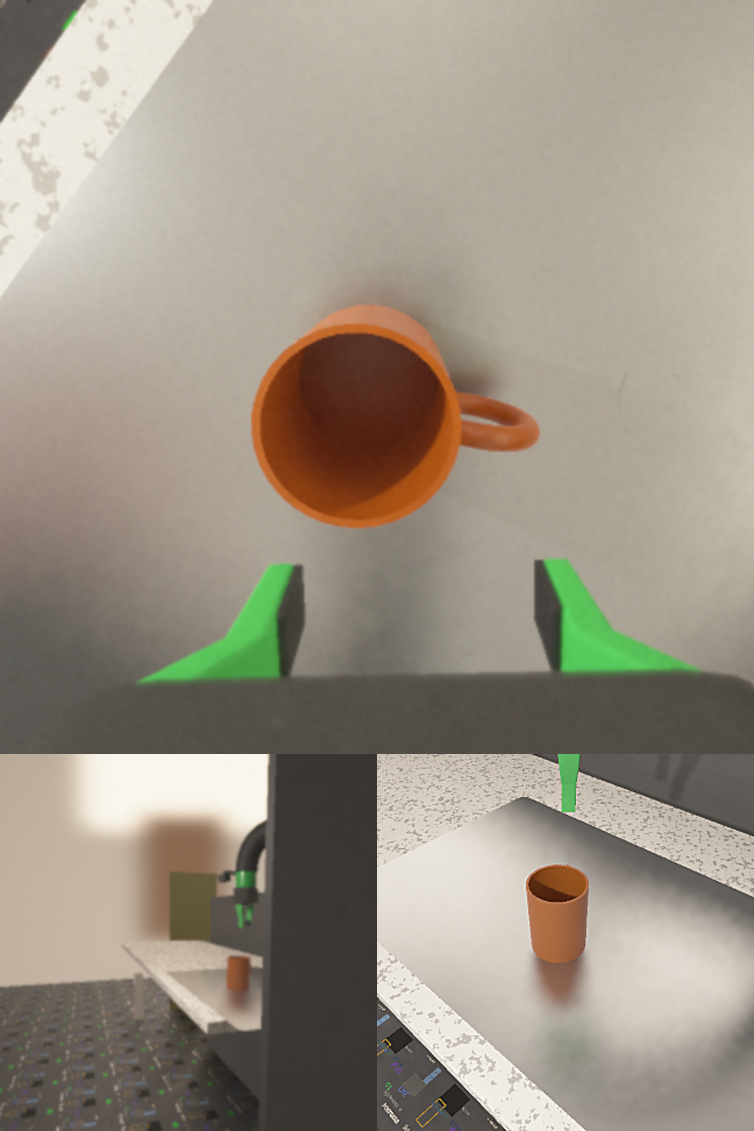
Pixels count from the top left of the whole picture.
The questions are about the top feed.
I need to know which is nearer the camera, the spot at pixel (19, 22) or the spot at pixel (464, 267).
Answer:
the spot at pixel (464, 267)
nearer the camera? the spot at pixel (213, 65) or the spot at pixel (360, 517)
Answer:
the spot at pixel (360, 517)
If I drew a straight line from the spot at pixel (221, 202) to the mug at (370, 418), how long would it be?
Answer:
0.123 m
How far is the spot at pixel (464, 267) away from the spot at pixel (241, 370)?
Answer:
0.118 m
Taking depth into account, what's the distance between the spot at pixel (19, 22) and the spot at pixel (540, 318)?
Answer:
1.217 m
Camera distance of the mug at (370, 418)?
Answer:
0.338 m
